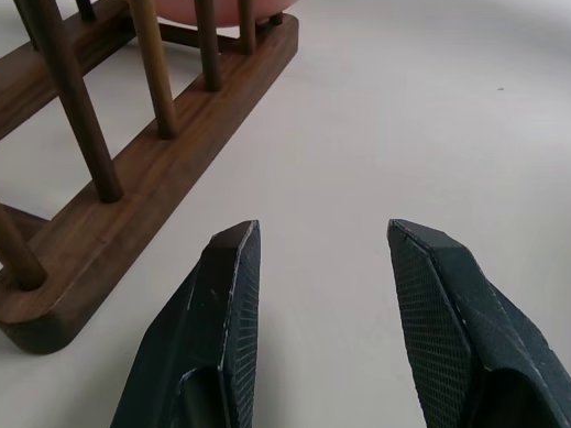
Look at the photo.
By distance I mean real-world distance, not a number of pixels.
* **d(the spot at (125, 43), the spot at (158, 98)):** 0.126 metres
* **the spot at (509, 361) depth:** 0.062 metres
* **d(the spot at (35, 291), the spot at (310, 420)):** 0.088 metres
* **the spot at (158, 98) depth (from camera):** 0.168 metres
